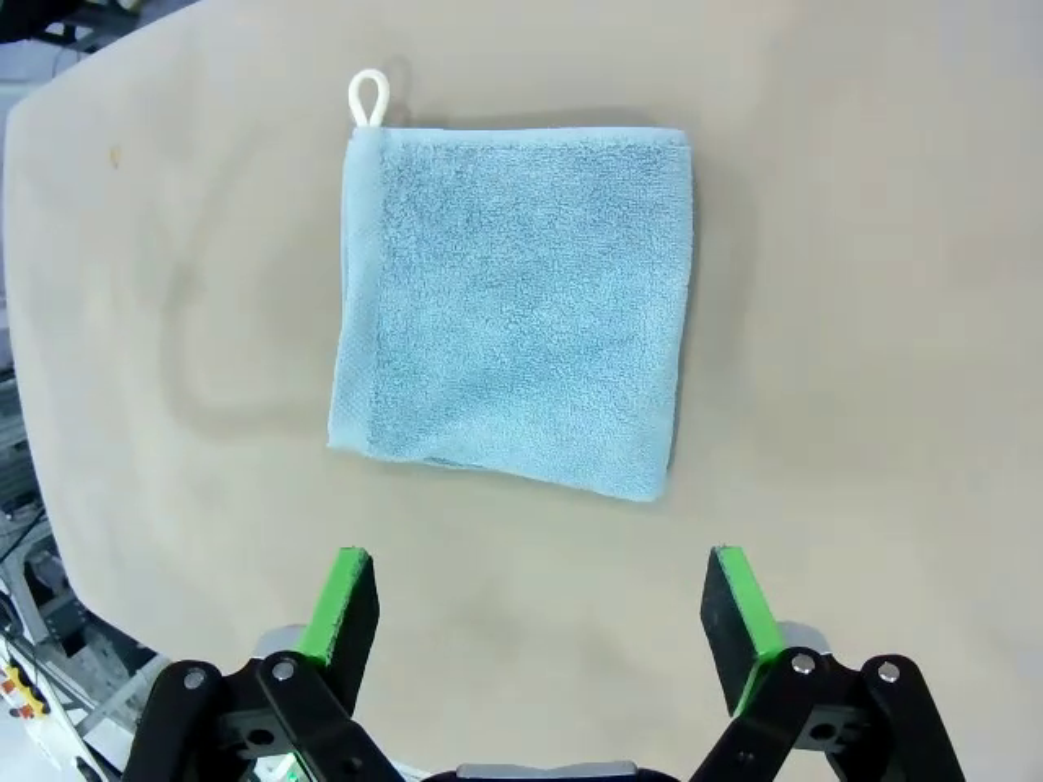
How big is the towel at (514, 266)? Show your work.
Actual size ≈ 17.2 cm
Opposite edges: (502, 472), (523, 130)
Size in pixels = sqrt((523 - 502)^2 + (472 - 130)^2) = 343 px
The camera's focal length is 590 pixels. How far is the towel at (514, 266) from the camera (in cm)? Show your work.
Depth = focal length * actual size / size in pixels = 590 * 17.2 / 343 = 29.6 cm
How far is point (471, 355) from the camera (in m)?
0.306
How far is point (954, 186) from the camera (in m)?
0.209
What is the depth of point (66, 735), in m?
1.199
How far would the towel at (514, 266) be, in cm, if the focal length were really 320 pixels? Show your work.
Depth = focal length * actual size / size in pixels = 320 * 17.2 / 343 = 16.0 cm
